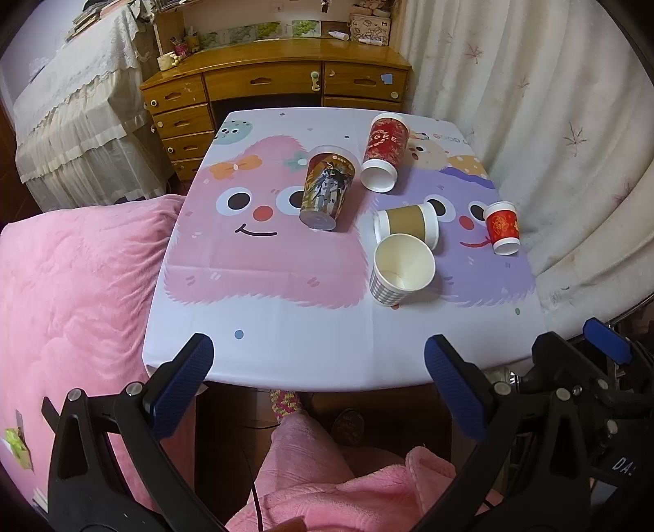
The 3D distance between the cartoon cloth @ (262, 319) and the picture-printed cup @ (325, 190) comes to 20.1 cm.
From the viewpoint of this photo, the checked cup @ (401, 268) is 32.9 cm away.
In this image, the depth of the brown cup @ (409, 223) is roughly 33.7 cm.
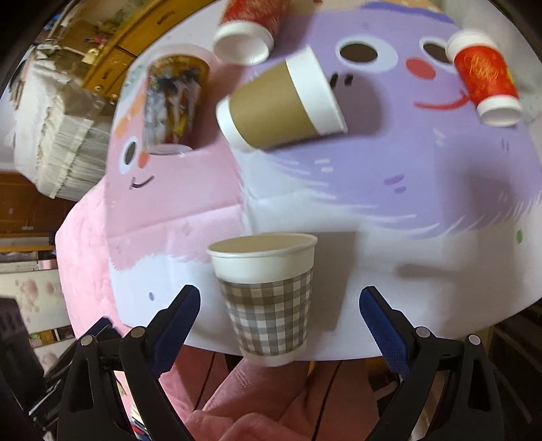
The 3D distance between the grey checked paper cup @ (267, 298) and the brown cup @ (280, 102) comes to 12.1 cm.
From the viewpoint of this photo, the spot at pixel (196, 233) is 21.0 cm away.
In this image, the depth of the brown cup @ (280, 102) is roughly 11.5 cm.
